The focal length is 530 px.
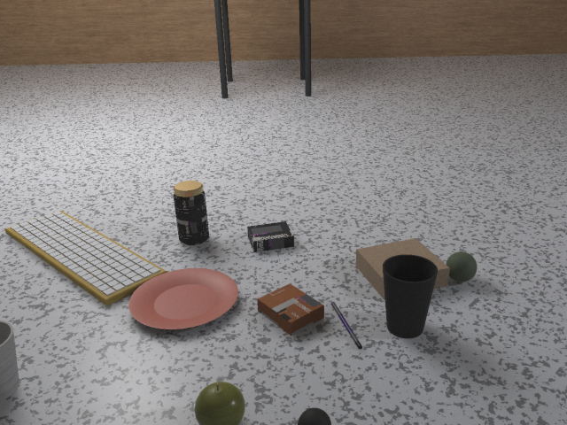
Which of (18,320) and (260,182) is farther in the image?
(260,182)

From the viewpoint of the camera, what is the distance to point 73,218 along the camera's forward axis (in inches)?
49.61

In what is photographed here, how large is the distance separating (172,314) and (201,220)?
26.6 cm

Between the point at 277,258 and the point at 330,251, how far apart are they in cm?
11.4

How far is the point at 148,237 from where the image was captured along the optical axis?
1.19 m

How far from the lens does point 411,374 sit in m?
0.76

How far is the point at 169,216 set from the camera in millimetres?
1285

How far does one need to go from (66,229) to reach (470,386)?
0.90 meters

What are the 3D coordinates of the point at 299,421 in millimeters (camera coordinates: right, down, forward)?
(21, 259, 655)

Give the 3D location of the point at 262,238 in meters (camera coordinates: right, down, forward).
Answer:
(-0.043, 0.055, 1.108)

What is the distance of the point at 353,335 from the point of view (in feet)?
2.76

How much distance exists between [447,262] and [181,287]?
1.643 feet

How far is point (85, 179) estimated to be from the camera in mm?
1528

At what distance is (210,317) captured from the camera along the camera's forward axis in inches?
35.02

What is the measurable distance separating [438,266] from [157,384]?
525mm

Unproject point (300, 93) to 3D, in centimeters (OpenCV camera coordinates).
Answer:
(8.2, -55.9, 246.9)

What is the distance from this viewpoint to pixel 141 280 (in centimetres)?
100.2

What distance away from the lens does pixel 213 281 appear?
1.00 meters

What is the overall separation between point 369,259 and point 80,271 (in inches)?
21.87
